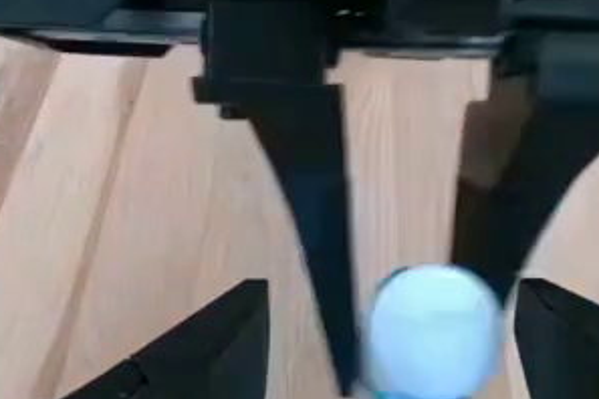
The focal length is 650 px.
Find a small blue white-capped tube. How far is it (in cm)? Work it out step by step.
Location: (436, 321)
Endpoints: (366, 355), (501, 355)
Size in the image = 501 - 366 = 135 px
Real size ≈ 2.3 cm
Distance = focal length · real size / size in the image = 650 · 2.3 / 135 = 11.1 cm
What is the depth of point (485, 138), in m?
0.155
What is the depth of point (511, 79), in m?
0.142
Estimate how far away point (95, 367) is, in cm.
26.2
